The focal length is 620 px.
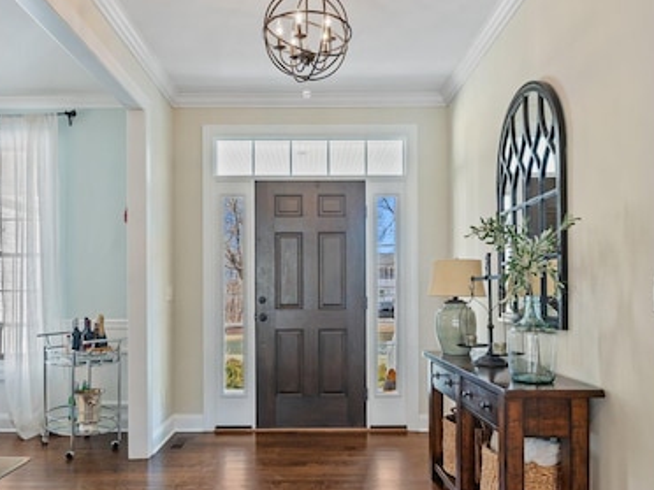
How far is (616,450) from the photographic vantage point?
2259 mm

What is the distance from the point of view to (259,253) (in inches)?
201

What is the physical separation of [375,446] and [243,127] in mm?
2753

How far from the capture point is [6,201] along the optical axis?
4.89m

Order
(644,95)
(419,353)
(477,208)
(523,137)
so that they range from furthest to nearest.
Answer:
(419,353) → (477,208) → (523,137) → (644,95)

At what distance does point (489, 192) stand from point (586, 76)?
1.41 m

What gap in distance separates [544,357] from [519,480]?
0.51 meters

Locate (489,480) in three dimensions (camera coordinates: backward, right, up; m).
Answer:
(-2.61, 0.70, -1.02)

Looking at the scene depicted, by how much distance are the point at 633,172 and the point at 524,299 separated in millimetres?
844

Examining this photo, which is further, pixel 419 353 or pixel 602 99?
pixel 419 353

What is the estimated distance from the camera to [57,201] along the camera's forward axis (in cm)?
489

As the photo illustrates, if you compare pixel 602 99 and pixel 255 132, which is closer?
pixel 602 99

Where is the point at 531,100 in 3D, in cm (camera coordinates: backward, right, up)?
(-316, 102, 71)

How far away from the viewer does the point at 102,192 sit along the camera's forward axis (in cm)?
501

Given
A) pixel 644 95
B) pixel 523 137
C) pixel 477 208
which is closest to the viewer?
pixel 644 95

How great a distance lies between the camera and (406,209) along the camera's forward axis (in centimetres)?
514

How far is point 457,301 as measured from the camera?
12.1 ft

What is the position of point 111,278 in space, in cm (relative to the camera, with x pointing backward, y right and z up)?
(-498, -176, -28)

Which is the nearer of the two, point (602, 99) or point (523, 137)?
point (602, 99)

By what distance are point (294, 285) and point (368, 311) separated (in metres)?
0.65

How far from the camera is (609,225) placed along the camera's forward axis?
239cm

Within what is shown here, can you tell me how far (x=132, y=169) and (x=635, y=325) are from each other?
331 centimetres

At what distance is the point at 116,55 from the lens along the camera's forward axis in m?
3.75
